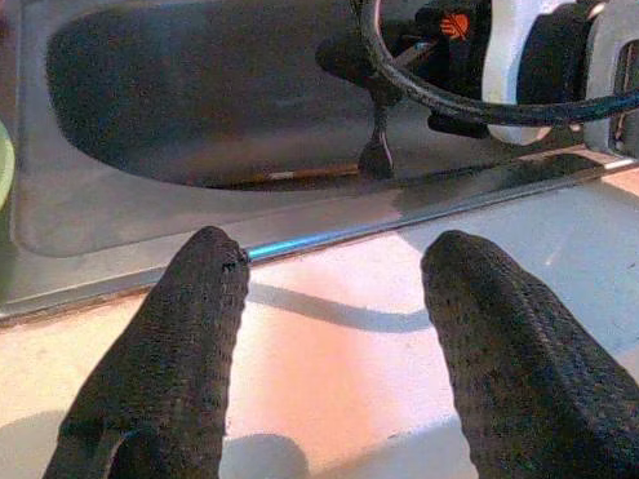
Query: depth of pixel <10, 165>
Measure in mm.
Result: Pixel <10, 165> is at a depth of 182 mm.
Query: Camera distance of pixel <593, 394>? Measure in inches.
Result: Relative to the camera, pixel <593, 394> sits at a depth of 2.5 in.
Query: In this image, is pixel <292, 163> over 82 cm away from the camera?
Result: nope
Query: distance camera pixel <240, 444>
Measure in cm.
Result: The estimated depth of pixel <240, 444> from the camera is 12.2 cm.
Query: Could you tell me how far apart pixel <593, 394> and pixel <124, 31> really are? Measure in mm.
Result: Pixel <124, 31> lies at a distance from pixel <593, 394> of about 471 mm.
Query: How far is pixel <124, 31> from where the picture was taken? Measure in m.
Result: The distance from the camera to pixel <124, 31> is 0.439 m.
